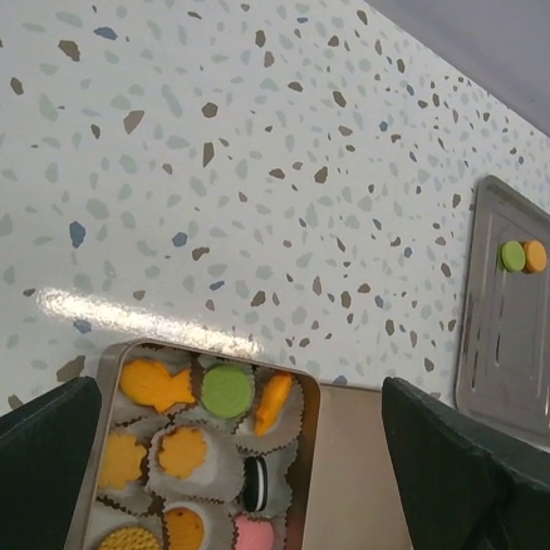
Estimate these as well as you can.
Query: The brown box at (348, 528) stays where it is. Does the pink cookie need to be moved left or right to reach it?
A. left
B. right
Result: B
Query: Assess: does a 10 cm forward motion of the gripper leave the fingertips short of the pink cookie?
A. No
B. Yes
Result: A
